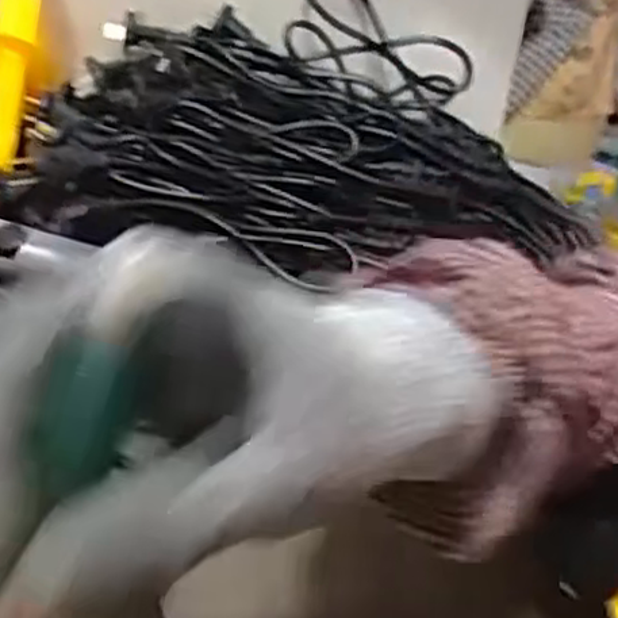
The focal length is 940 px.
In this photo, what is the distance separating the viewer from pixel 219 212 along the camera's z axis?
576mm

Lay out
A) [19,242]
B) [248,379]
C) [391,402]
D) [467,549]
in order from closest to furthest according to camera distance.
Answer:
[248,379] → [391,402] → [467,549] → [19,242]

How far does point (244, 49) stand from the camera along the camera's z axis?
2.189ft

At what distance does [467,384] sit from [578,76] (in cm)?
103.3

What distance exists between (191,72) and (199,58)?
0.013 meters

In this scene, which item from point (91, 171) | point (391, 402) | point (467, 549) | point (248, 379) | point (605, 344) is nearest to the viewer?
point (248, 379)

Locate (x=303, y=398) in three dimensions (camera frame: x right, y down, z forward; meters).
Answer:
(-0.001, 0.019, 0.206)

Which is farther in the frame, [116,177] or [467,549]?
[116,177]

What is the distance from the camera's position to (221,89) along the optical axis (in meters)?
0.661

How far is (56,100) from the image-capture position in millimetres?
626

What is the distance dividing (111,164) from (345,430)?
399 millimetres

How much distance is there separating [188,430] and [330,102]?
507mm

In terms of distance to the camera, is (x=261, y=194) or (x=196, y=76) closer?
(x=261, y=194)

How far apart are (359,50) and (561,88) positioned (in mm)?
573

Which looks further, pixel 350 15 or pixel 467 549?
pixel 350 15

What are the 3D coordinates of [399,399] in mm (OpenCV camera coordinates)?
(23, 23, 236)

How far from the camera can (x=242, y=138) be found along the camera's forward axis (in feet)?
2.069

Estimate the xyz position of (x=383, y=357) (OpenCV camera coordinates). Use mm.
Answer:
(19, 12, 241)

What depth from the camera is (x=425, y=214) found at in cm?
62.3

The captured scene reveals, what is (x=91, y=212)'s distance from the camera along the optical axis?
0.569 m

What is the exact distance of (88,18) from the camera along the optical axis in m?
1.188

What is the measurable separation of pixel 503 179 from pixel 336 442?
50.2cm

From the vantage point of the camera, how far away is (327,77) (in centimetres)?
68.5
